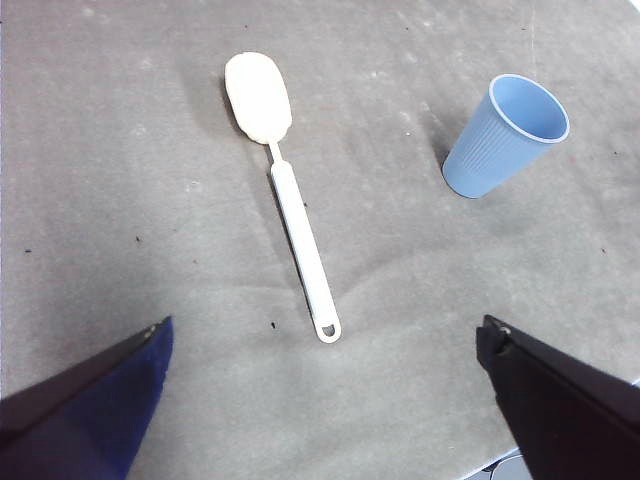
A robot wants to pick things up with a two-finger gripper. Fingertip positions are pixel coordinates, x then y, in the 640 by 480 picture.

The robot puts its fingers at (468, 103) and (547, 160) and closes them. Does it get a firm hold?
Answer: Yes

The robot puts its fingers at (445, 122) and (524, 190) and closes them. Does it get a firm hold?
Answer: No

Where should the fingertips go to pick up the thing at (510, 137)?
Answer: [[472, 97], [547, 159]]

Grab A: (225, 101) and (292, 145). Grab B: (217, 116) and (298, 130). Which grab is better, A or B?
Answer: B

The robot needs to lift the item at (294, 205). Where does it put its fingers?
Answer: [[262, 199], [305, 190]]

